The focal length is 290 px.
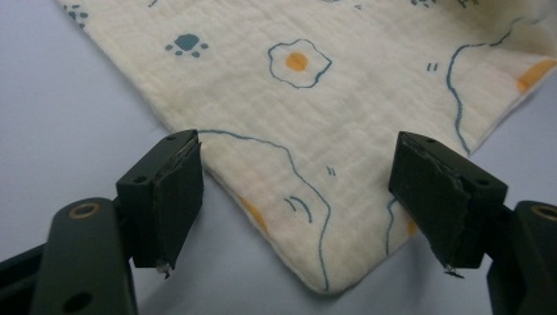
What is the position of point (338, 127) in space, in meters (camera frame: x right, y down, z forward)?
(0.024, -0.012, 0.116)

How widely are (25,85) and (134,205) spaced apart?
0.105m

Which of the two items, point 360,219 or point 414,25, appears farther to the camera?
point 414,25

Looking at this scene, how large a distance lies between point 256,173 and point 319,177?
0.023m

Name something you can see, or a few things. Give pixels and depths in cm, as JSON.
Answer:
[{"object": "cloth", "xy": [315, 171], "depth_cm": 10.8}]

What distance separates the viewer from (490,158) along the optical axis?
0.367 ft

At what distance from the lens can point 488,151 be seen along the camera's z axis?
0.372ft

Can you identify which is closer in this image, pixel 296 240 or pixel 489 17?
pixel 296 240

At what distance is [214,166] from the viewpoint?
107mm

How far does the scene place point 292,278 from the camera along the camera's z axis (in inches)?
3.59

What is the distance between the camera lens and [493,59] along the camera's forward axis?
13.5cm

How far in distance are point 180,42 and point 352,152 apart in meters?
0.095

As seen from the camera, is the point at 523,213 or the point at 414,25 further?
the point at 414,25

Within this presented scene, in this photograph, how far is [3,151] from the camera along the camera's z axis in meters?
0.108

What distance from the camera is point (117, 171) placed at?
4.16 inches

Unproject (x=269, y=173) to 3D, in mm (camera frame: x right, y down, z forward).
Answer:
(-3, 6, 107)

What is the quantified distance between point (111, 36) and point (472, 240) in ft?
0.536

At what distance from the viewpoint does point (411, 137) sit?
86 mm
